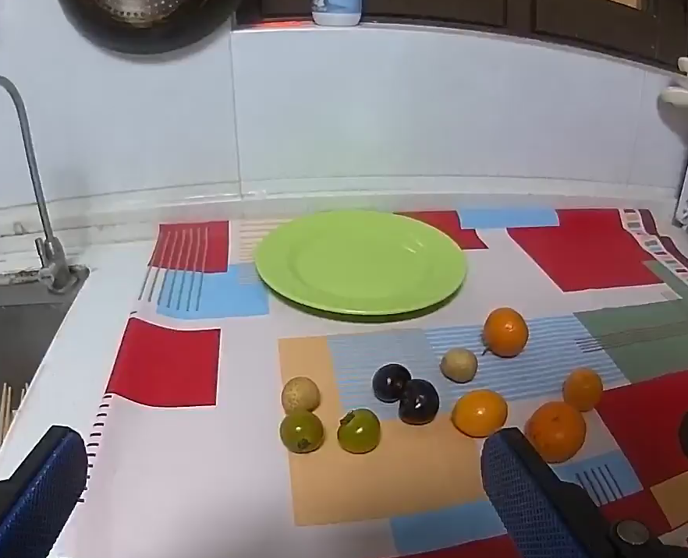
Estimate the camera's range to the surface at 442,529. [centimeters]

Depth: 25.2 centimeters.

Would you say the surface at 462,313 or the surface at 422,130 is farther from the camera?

The surface at 422,130, it's more distant.

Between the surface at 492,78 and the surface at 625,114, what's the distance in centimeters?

Roughly 24.3 centimeters in a straight line.

